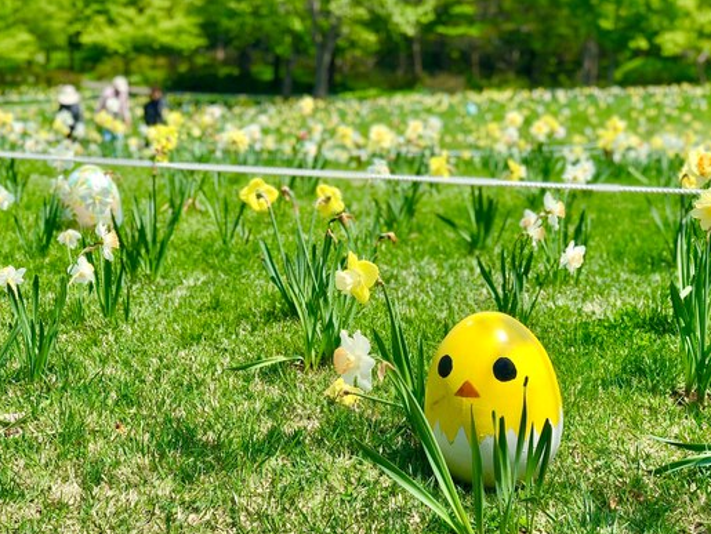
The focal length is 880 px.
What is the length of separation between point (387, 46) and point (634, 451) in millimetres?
41448

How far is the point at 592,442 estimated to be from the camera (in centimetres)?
286

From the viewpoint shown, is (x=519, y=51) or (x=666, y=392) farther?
(x=519, y=51)

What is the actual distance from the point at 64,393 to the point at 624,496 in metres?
1.96

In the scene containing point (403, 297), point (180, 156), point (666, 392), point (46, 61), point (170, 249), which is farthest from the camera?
point (46, 61)

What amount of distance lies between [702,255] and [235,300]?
2251 mm

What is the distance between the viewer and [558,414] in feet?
8.56

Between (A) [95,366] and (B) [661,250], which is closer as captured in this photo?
(A) [95,366]

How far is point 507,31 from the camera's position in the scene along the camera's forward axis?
40.9m

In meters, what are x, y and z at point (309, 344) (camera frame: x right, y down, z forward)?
(-0.18, 0.30, 3.40)

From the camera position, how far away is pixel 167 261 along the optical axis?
508 centimetres

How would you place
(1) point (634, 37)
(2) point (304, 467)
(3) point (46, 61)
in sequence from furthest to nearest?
1. (3) point (46, 61)
2. (1) point (634, 37)
3. (2) point (304, 467)

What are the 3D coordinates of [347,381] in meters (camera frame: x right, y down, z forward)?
(-0.02, 0.31, 2.37)

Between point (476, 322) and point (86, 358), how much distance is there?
1.73m

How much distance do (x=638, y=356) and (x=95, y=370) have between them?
2158 millimetres

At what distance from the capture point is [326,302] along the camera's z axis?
11.0ft

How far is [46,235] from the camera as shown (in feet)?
16.3

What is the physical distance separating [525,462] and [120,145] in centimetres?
704

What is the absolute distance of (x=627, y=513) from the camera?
2474 mm

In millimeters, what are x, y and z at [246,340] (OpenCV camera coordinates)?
(-473, 318, 3814)

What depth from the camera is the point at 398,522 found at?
246 cm

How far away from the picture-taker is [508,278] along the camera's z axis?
3779 millimetres

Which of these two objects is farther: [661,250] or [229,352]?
[661,250]
